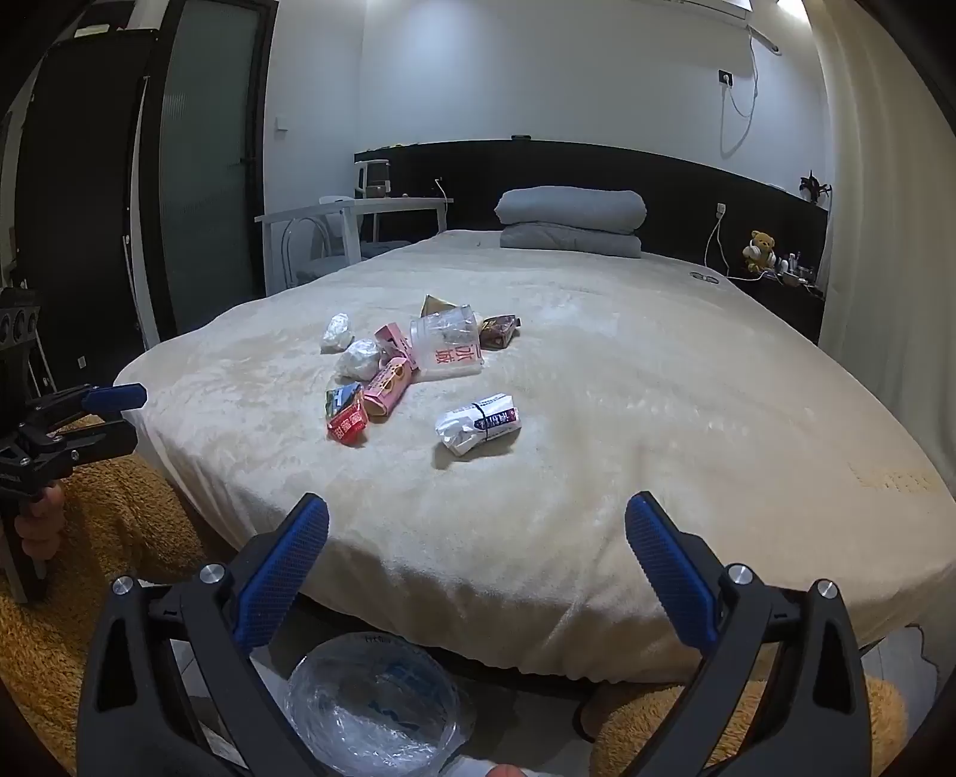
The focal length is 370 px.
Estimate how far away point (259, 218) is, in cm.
130.5
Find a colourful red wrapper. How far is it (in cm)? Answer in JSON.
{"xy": [345, 418], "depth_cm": 33.3}
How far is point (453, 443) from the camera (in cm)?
31.0
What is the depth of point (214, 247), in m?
1.261
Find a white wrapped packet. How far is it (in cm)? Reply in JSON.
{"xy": [478, 423], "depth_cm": 31.4}
